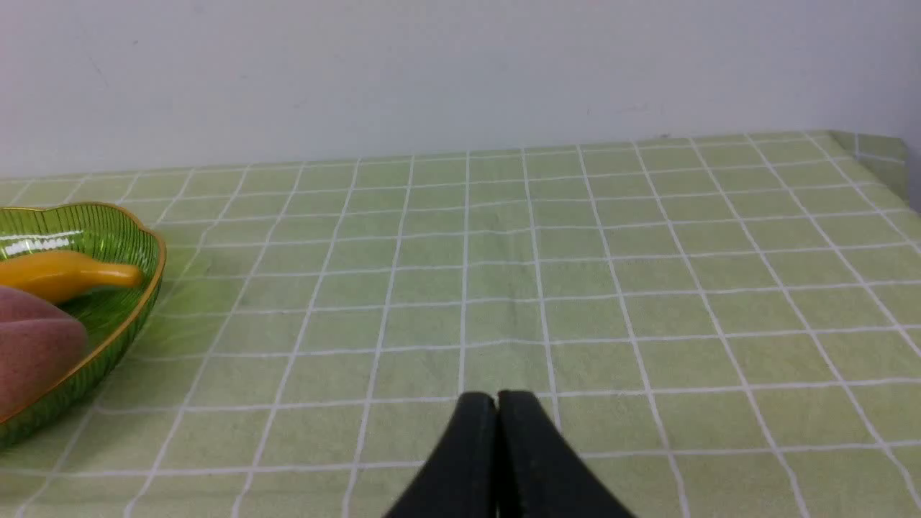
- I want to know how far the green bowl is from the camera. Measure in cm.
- About 39.3 centimetres
